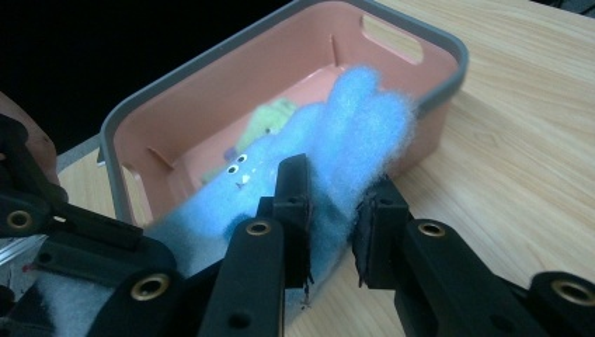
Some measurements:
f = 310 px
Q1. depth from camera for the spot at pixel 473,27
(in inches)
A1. 13.8 in

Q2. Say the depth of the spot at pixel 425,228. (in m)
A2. 0.071 m

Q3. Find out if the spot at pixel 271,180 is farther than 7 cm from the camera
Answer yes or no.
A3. yes

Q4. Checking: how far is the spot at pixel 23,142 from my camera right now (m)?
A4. 0.084 m

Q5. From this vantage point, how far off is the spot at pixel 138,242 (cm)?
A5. 9.7 cm

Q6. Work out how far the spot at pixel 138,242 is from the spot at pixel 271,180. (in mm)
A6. 47 mm

